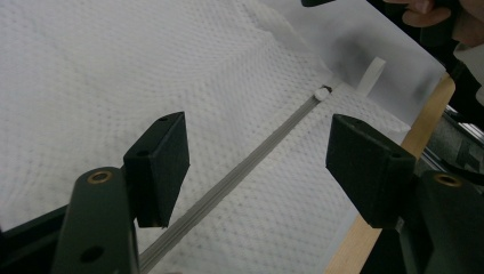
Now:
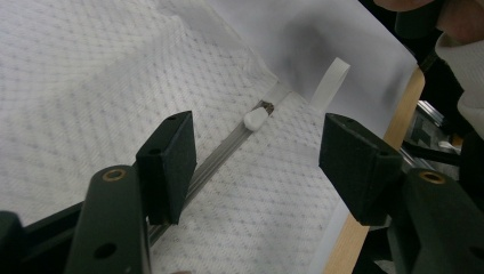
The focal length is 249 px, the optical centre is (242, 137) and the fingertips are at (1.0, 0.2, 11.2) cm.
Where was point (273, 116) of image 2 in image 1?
[332, 94]
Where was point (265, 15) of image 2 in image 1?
[322, 32]
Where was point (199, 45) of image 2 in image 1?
[281, 49]
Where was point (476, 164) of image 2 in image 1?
out of view
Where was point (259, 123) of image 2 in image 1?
[324, 97]
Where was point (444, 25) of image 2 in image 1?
[457, 36]
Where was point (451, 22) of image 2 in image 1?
[462, 33]
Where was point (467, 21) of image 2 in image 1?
[473, 32]
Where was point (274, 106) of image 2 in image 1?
[332, 89]
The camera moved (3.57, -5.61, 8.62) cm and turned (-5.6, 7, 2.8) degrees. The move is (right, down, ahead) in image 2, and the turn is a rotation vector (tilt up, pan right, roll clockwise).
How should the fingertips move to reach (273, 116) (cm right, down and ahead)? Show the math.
Match in image 1: (332, 94)
Lens distortion: small
Without the rotation = (332, 94) rotated by (5.6, -7, -2.8) degrees = (298, 67)
Disparity in y = 67 - 116 = -49 px
Pixels from centre = 67 - 137 = -70 px
Depth = (focal length * move down - pixels from centre * move ahead) / disparity = (249 * (-5.61) - (-70) * 8.62) / (-49) = (-1396.89 - (-603.4)) / (-49) = -793.49 / (-49) = 16.2 cm
Right of the camera = (x - centre x) * depth / focal length = (273 - 242) * 16.2 / 249 = 2.0 cm
Down from the camera = (y - centre y) * depth / focal length = (116 - 137) * 16.2 / 249 = -1.4 cm
From the fingertips = (right, down, depth) - fingertips = (2.0, -1.4, 16.2) - (1.0, 0.2, 11.2) = (1.0, -1.6, 5.0) cm
Between the fingers? no
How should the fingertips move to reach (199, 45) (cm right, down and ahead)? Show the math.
Match in image 1: (281, 49)
Lens distortion: small
Without the rotation = (281, 49) rotated by (5.6, -7, -2.8) degrees = (246, 21)
Disparity in x = 246 - 199 = 47 px
Pixels from centre = 246 - 242 = 4 px
Depth = (focal length * move right - pixels from centre * move ahead) / disparity = (249 * 3.57 - 4 * 8.62) / 47 = (888.93 - 34.48) / 47 = 854.45 / 47 = 18.2 cm
Right of the camera = (x - centre x) * depth / focal length = (199 - 242) * 18.2 / 249 = -3.1 cm
Down from the camera = (y - centre y) * depth / focal length = (45 - 137) * 18.2 / 249 = -6.7 cm
From the fingertips = (right, down, depth) - fingertips = (-3.1, -6.7, 18.2) - (1.0, 0.2, 11.2) = (-4.1, -6.9, 7.0) cm
Between the fingers? no
